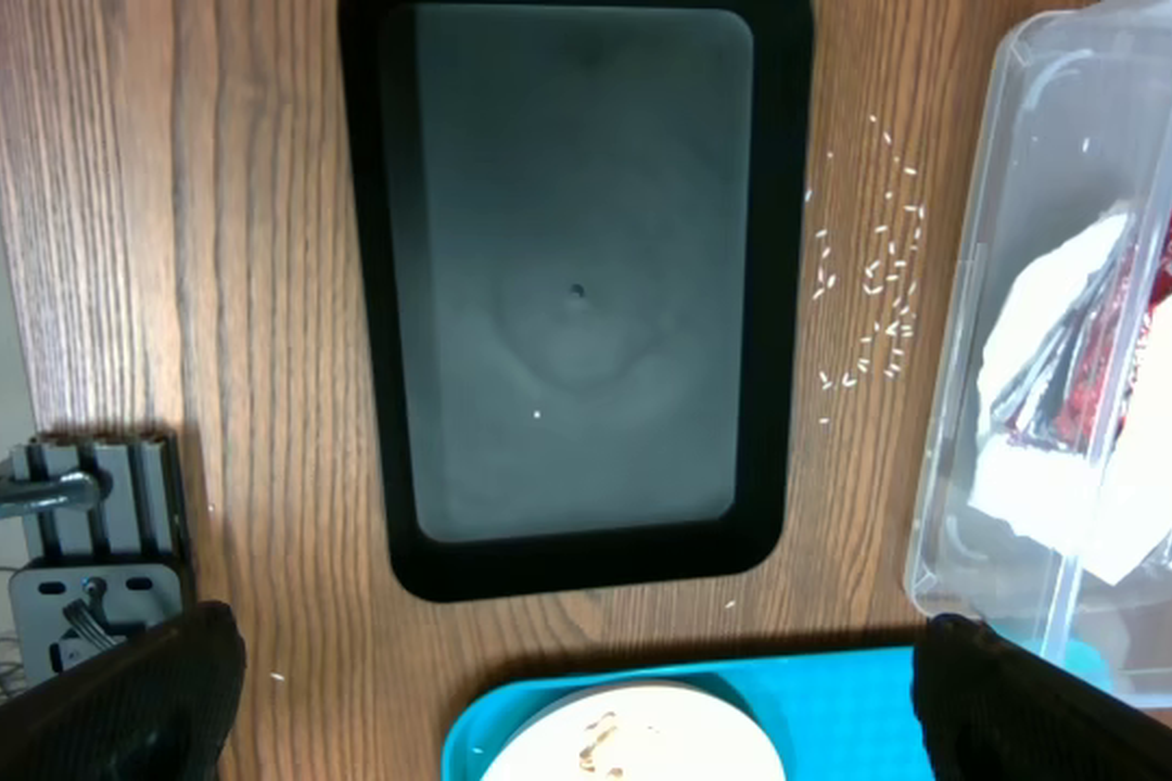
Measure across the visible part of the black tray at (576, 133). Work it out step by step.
True span ≈ 20.6 cm
Edge pixels: (367, 300), (795, 300)
Span in pixels = 795 - 367 = 428 px
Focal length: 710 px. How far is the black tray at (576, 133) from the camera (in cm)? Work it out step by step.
Depth = focal length · true span / span in pixels = 710 · 20.6 / 428 = 34.2 cm
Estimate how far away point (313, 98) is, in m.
0.30
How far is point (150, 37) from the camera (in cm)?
28.1
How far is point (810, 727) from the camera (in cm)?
42.4
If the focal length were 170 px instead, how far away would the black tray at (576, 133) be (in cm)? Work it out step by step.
Depth = focal length · true span / span in pixels = 170 · 20.6 / 428 = 8.2 cm
